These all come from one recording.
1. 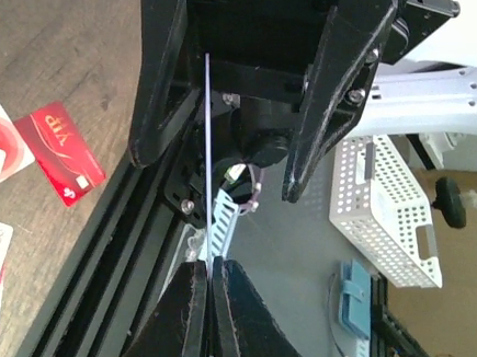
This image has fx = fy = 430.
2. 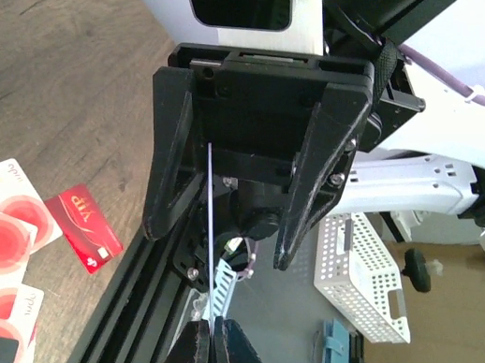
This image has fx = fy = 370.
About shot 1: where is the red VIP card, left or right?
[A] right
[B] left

B

